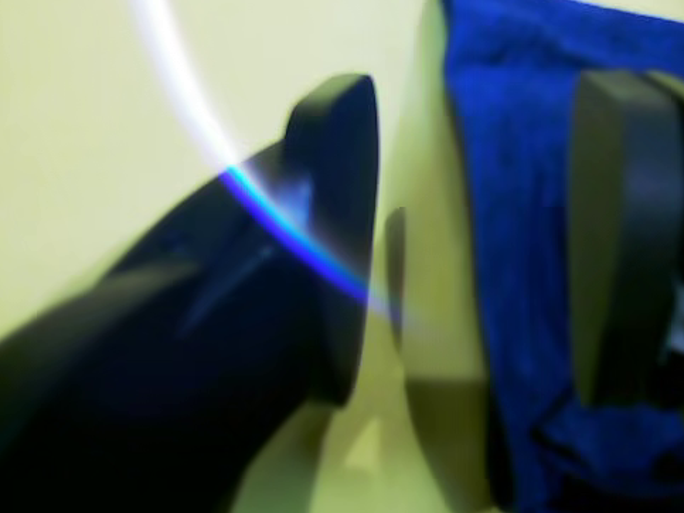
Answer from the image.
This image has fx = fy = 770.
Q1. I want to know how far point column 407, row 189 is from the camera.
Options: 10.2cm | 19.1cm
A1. 19.1cm

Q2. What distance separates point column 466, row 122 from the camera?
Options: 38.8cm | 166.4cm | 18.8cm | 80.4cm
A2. 18.8cm

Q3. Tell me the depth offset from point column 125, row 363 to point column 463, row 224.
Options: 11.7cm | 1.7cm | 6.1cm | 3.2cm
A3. 11.7cm

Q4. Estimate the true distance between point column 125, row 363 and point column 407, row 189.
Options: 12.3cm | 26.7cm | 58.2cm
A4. 12.3cm

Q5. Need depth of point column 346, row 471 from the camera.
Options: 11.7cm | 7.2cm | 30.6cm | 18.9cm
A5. 18.9cm

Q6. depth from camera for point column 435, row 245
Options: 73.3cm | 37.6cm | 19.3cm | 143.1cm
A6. 19.3cm

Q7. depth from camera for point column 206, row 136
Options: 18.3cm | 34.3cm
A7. 18.3cm

